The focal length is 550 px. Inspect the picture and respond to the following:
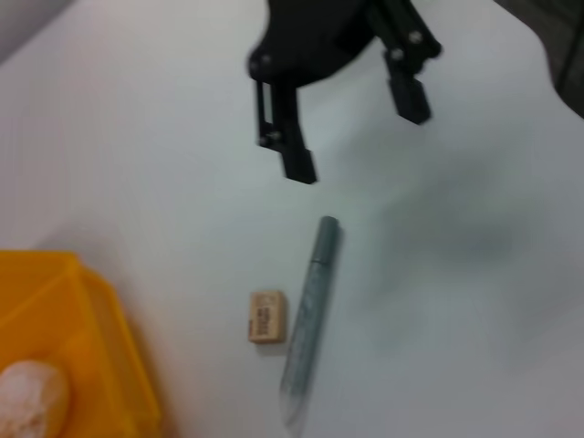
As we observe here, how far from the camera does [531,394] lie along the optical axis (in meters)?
0.288

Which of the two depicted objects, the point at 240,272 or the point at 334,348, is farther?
the point at 240,272

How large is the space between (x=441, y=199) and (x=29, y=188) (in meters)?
0.365

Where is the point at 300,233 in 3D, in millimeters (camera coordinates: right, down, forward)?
(10, 8, 378)

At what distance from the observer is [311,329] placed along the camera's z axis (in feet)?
1.107

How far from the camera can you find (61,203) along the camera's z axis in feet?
1.583

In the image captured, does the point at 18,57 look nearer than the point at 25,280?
No

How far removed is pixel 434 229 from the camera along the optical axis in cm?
34.1

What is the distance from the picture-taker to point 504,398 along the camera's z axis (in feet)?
0.958

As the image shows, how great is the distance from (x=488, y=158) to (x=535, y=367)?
0.415 feet

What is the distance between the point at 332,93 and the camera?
1.346 feet

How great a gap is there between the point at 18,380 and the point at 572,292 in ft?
1.126

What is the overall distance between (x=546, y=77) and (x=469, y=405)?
0.675 ft

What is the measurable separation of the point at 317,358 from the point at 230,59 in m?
0.260

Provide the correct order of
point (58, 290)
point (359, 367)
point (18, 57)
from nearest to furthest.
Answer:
point (359, 367)
point (58, 290)
point (18, 57)

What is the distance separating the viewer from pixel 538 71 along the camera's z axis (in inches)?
13.93

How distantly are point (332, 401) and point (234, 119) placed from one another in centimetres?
22.9

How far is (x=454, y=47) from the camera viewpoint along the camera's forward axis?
0.383 meters

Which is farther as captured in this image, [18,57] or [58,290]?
[18,57]

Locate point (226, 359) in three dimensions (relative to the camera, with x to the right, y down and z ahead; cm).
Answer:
(-3.9, 9.1, 36.5)

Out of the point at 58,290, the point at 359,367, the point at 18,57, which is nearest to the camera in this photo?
the point at 359,367

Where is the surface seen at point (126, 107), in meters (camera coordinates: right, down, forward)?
(-0.141, -0.101, 0.494)

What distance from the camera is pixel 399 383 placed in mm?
316
